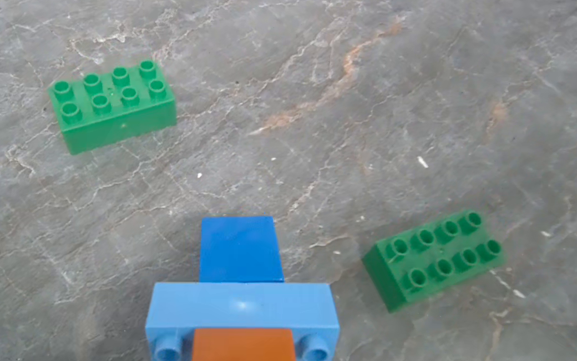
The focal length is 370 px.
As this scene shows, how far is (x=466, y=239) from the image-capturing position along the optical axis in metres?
0.207

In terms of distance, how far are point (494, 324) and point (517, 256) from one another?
4.6 cm

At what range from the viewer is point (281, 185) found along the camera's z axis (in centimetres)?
22.3

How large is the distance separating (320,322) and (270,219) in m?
0.056

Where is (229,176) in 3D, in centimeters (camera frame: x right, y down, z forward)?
(-3.6, -0.1, 21.9)

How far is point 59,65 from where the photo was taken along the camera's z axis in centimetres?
23.5

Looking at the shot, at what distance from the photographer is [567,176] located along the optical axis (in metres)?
0.279

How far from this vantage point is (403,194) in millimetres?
240

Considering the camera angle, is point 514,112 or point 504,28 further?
point 504,28

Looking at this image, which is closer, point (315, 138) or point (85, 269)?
point (85, 269)

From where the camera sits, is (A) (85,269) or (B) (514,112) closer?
(A) (85,269)

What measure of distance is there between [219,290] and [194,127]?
130mm

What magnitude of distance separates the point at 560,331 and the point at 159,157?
0.784 ft

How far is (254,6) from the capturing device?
0.308 meters

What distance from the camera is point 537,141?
0.293m

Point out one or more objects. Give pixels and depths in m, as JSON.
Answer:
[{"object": "table", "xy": [462, 68], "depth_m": 0.321}, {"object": "light blue brick", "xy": [241, 304], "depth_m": 0.122}]

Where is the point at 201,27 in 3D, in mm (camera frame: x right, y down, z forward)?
(-66, -103, 283)

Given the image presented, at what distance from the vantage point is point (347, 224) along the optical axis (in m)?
0.219
